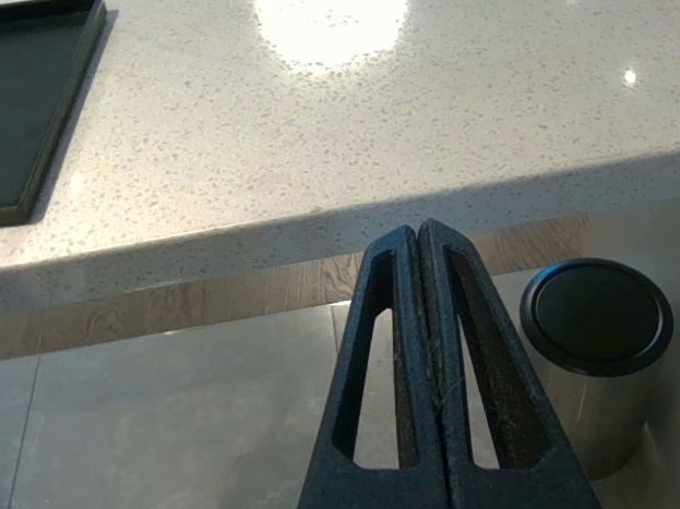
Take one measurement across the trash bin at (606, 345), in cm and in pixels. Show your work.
Real size ~ 26.9 cm
Edges: (566, 261), (644, 424)
Size in pixels = sqrt((644 - 566)**2 + (424 - 261)**2) = 181 px
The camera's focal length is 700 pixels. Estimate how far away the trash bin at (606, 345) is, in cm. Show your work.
Distance from the camera = focal length * real size / size in pixels = 700 * 26.9 / 181 = 104.0 cm
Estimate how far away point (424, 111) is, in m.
0.435
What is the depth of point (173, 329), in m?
1.402
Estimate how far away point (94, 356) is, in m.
1.379
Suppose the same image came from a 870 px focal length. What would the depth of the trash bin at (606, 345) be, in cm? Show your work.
Distance from the camera = focal length * real size / size in pixels = 870 * 26.9 / 181 = 129.3 cm
